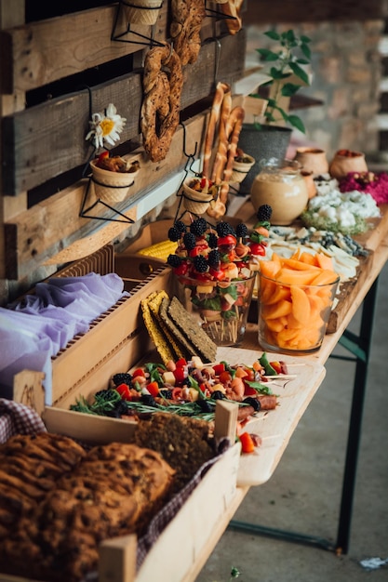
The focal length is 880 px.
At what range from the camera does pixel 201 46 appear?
10.6 ft

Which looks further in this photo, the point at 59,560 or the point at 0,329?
the point at 0,329

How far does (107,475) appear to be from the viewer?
1.66m

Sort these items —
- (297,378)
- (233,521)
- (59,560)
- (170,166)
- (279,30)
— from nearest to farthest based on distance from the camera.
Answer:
(59,560) < (297,378) < (170,166) < (233,521) < (279,30)

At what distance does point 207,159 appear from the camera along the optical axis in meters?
3.37

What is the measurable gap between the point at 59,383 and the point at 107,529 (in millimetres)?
631

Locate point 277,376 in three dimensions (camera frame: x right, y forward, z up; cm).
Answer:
(24, 251, -24)

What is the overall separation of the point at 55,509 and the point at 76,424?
1.36 ft

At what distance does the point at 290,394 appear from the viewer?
242 centimetres

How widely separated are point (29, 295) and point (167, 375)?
1.49ft

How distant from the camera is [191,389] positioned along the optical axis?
7.64ft

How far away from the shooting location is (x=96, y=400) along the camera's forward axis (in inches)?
89.6

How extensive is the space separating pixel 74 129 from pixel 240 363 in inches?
33.1

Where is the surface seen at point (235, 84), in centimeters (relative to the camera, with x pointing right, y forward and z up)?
(19, 396, 93)

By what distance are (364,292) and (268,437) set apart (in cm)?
126

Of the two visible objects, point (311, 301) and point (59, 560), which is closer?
point (59, 560)

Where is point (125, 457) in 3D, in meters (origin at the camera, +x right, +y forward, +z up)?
(-0.13, 1.70, -0.32)

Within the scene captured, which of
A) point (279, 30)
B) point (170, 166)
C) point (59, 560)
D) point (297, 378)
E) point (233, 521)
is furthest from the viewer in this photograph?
point (279, 30)

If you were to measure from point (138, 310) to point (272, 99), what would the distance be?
74.8 inches

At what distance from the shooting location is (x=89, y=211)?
2418mm

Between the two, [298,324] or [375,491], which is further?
[375,491]

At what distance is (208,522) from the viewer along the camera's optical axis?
5.89 feet

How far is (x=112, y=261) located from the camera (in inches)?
116
